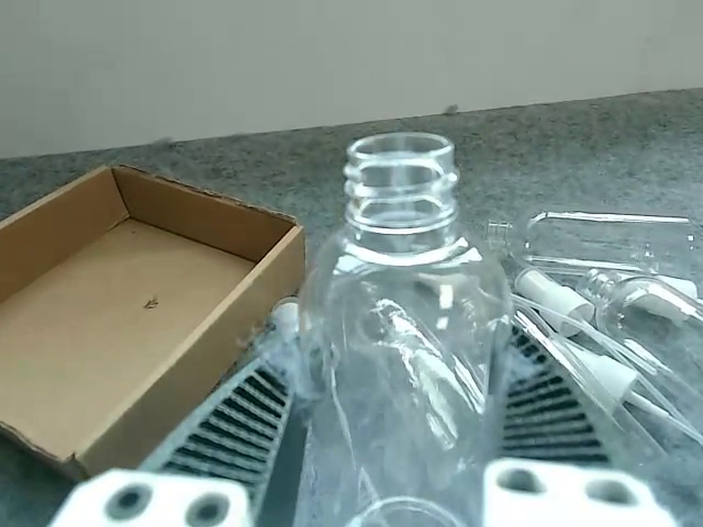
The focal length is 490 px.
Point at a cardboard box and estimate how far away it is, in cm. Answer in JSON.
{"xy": [140, 279], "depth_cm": 30.0}
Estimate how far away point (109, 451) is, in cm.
18.5
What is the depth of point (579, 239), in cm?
33.1
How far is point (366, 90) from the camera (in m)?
0.446
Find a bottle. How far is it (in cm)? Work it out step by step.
Location: (560, 242)
Endpoints: (489, 241), (694, 243)
Size in pixels = √((694 - 489)² + (243 - 241)²) = 205 px
Real size ≈ 13.5 cm
Depth = focal length × real size / size in pixels = 490 × 13.5 / 205 = 32.3 cm
